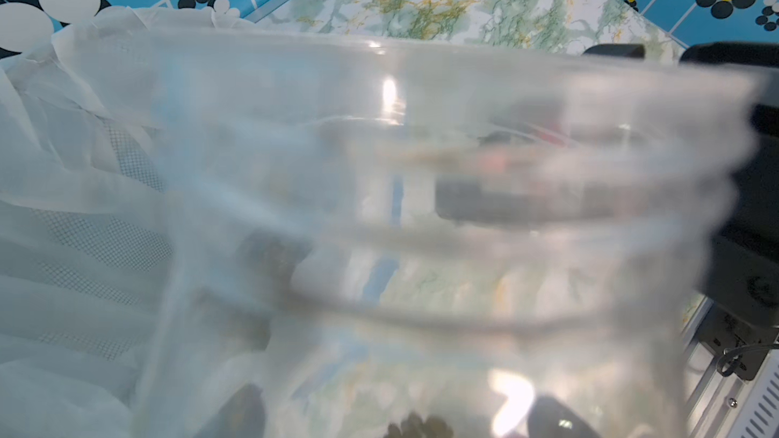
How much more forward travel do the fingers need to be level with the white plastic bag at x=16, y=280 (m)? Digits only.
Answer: 0.106
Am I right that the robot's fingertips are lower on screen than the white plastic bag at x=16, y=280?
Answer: yes
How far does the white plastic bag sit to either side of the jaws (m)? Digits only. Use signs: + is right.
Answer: -0.225
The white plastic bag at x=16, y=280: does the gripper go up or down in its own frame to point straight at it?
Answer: down
